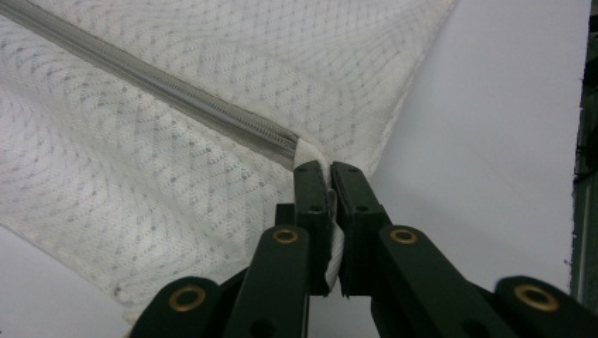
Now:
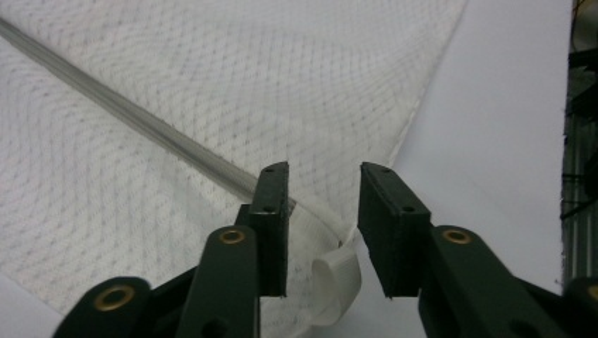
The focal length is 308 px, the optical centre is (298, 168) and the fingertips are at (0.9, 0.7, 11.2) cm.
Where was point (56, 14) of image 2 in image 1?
out of view
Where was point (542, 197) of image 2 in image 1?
[554, 173]
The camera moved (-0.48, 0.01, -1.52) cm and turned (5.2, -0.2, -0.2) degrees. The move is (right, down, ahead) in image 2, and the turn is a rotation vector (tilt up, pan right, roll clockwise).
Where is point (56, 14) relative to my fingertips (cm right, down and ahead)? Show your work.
Match in image 1: out of view, so can't triangulate
Depth ≈ 18.2 cm
Right of the camera ≈ -14.5 cm
Down from the camera ≈ -9.2 cm
Offset = (right, down, depth) − fingertips = (-14.5, -9.2, 18.2) − (0.9, 0.7, 11.2) = (-15.4, -9.9, 7.0) cm
Between the fingers? no
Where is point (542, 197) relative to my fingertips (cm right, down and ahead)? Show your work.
Match in image 1: (554, 173)
Lens distortion: small
With the camera's turn undone = (554, 173) rotated by (-5.2, 0.2, 0.2) degrees = (557, 202)
Parallax in x = 557 − 542 = 15 px
Pixels from centre = 557 − 298 = 259 px
Depth = (focal length × move right − pixels from centre × move ahead) / parallax = (308 × (-0.48) − 259 × (-1.52)) / 15 = (-147.84 − (-393.68)) / 15 = 245.84 / 15 = 16.4 cm
Right of the camera ≈ 13.2 cm
Down from the camera ≈ 1.6 cm
Offset = (right, down, depth) − fingertips = (13.2, 1.6, 16.4) − (0.9, 0.7, 11.2) = (12.3, 0.9, 5.2) cm
Between the fingers? no
